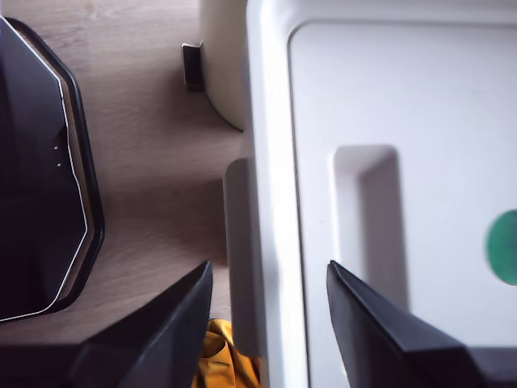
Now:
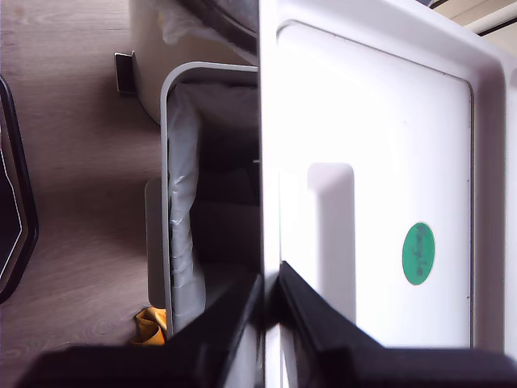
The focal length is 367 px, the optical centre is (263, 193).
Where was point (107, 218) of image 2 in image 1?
[172, 220]
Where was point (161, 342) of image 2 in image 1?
[229, 359]
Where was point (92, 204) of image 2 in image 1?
[158, 205]
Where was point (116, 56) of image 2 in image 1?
[184, 48]
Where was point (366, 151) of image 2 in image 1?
out of view
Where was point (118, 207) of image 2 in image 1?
[184, 208]
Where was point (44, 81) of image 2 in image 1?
[112, 76]
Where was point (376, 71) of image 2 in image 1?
out of view
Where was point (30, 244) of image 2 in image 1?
[96, 246]
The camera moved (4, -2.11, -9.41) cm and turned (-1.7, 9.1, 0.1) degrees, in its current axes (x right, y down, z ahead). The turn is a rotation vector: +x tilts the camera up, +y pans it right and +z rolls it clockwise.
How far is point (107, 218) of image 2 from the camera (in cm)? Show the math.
Match in image 1: (172, 220)
Lens distortion: small
Corrected for the turn = (172, 220) rotated by (1.7, -9.1, -0.1) degrees = (107, 210)
Disparity in y = 210 - 218 = -8 px, too small to triangulate
Estimated depth: about 83.7 cm
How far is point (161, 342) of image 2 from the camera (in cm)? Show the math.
Match in image 1: (229, 359)
Lens distortion: small
Corrected for the turn = (229, 359) rotated by (1.7, -9.1, -0.1) degrees = (170, 351)
Disparity in x = 170 - 161 = 9 px, too small to triangulate
Estimated depth: about 83.6 cm
